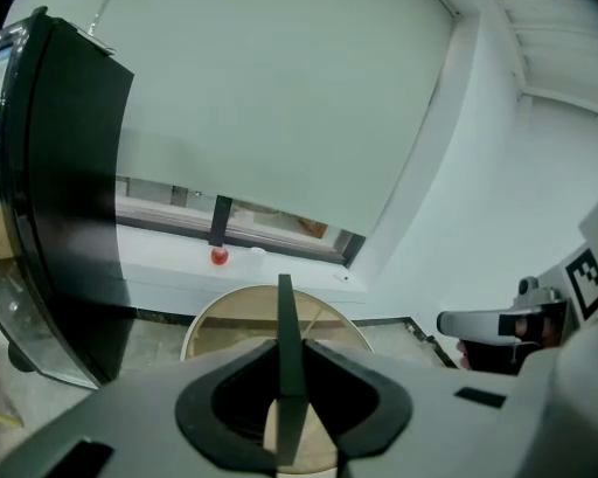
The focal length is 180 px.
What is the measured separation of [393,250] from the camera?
37.52 inches

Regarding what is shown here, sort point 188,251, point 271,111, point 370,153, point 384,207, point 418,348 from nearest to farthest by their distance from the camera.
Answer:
point 271,111, point 188,251, point 370,153, point 384,207, point 418,348

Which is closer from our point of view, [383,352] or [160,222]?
[160,222]

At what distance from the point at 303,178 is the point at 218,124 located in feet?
1.372

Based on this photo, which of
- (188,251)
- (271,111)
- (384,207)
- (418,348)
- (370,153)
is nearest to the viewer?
(271,111)

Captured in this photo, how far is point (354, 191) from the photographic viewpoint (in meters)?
0.908

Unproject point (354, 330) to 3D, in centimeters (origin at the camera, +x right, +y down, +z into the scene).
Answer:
(21.7, 34.7, 60.9)

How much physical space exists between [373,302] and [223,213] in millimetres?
1094

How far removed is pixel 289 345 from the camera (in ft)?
0.345

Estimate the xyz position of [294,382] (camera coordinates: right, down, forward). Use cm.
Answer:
(-0.2, 8.4, 8.4)

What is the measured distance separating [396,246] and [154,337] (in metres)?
1.352

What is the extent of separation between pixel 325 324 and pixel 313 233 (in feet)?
2.356

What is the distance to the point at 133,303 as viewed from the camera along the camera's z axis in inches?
23.36

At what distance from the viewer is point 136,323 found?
61.3 cm

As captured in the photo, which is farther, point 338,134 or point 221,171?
point 338,134

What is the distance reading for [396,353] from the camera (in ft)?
3.735

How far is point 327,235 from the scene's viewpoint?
1381 millimetres

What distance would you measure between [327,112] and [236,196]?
54.3cm

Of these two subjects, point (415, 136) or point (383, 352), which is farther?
point (383, 352)

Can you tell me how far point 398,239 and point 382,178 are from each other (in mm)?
353

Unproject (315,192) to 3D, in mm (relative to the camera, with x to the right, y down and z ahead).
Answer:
(82, -227, 844)

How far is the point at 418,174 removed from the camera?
2.868 feet

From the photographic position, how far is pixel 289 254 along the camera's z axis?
107.7 cm
